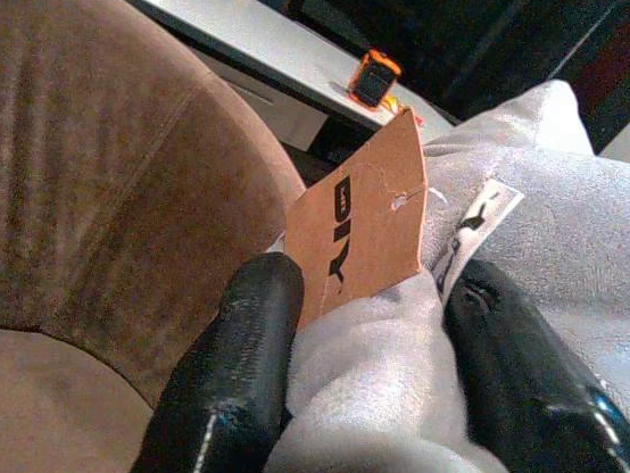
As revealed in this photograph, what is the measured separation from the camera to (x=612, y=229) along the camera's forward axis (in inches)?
3.87

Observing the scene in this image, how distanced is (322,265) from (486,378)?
0.051m

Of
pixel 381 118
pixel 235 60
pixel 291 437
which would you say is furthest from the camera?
pixel 381 118

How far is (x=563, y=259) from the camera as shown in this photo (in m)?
0.097

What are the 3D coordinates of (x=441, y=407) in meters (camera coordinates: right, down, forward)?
(0.018, 0.024, 0.065)

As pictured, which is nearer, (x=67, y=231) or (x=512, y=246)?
(x=512, y=246)

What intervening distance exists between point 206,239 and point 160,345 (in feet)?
0.435

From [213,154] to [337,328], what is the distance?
0.459 meters

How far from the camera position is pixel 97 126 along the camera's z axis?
48.7 centimetres

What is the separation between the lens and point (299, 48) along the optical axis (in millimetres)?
884

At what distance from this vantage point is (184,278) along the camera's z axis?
0.503 metres

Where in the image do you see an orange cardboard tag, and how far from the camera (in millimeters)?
[358,230], 103 millimeters

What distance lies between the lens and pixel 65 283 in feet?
1.721

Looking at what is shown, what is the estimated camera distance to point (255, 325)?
0.236ft

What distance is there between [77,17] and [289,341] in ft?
1.708

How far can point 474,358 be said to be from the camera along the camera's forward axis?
71 millimetres

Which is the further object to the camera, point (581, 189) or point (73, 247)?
point (73, 247)

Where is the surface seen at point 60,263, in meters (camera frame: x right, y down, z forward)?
(-0.279, 0.030, 0.514)
